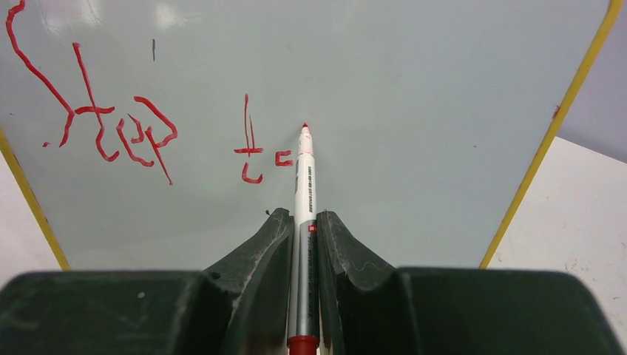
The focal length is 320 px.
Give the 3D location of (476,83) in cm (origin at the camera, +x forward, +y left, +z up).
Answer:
(18.9, -9.8, 5.5)

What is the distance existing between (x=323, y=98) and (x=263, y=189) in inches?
2.95

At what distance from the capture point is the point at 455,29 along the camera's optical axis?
0.172 m

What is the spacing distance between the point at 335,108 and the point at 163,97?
0.100 m

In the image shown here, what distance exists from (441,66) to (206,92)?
0.135 metres

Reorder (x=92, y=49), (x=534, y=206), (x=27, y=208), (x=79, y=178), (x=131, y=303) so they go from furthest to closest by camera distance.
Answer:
1. (x=534, y=206)
2. (x=27, y=208)
3. (x=79, y=178)
4. (x=92, y=49)
5. (x=131, y=303)

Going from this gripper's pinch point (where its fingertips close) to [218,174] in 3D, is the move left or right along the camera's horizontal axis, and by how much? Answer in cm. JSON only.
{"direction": "left", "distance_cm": 5.8}

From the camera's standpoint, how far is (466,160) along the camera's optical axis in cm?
21.7

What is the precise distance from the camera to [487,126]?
0.669 feet

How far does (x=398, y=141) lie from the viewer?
207 mm

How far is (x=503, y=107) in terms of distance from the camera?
0.649ft

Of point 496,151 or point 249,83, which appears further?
point 496,151

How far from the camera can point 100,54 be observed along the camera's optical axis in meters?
0.170

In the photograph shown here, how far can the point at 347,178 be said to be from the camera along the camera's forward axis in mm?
220

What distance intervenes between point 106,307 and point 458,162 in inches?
8.80

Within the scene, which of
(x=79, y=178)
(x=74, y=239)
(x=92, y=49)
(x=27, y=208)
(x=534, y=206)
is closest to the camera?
(x=92, y=49)

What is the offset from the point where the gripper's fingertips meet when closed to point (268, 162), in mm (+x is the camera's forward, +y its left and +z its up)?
(61, 25, 28)

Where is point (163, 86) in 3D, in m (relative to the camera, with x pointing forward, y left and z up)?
(0.180, 0.084, 0.051)

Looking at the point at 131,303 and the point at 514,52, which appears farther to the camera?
the point at 514,52

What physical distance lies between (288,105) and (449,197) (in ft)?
0.443

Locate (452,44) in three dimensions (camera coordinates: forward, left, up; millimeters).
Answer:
(176, -78, 73)

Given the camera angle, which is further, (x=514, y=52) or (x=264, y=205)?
(x=264, y=205)

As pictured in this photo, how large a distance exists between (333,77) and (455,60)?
7.0cm

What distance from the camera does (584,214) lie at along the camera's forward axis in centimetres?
41.6

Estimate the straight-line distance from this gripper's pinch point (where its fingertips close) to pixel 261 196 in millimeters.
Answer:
82

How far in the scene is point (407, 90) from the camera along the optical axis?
18.9cm

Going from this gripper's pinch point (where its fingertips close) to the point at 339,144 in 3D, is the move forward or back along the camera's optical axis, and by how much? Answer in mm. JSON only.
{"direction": "forward", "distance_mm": 57}
